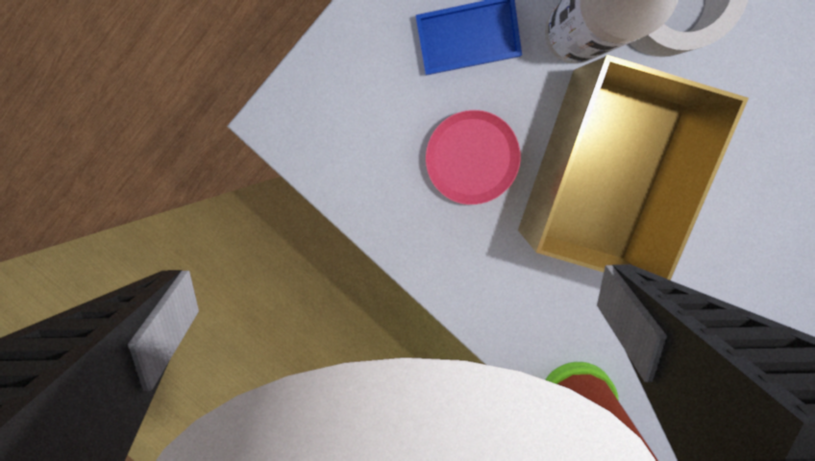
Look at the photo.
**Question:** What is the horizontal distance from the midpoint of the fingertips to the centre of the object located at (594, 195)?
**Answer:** 19.6 centimeters

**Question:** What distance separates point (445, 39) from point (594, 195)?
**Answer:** 24.1 centimeters

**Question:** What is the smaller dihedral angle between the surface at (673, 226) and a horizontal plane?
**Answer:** 90°

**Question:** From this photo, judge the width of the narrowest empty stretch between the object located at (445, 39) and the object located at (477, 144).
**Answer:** 4.6 centimeters

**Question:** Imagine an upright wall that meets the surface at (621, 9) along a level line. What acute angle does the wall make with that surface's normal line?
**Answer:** 63°

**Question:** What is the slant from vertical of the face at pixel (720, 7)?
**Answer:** 0°

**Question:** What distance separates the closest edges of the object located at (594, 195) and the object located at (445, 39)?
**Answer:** 6.0 centimeters

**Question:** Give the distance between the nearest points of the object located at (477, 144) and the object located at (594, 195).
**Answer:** 2.5 centimeters

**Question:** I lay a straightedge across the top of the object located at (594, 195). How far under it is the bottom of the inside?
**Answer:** 10.2 centimeters

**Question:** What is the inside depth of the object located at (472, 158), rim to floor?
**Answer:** 1.4 centimeters

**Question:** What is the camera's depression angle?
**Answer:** 78°

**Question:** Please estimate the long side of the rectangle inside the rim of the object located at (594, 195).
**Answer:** 18.0 centimeters

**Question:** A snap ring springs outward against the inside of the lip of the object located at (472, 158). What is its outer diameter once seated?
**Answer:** 10.2 centimeters

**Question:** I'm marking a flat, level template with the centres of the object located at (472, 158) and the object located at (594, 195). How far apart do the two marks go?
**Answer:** 14.6 centimeters

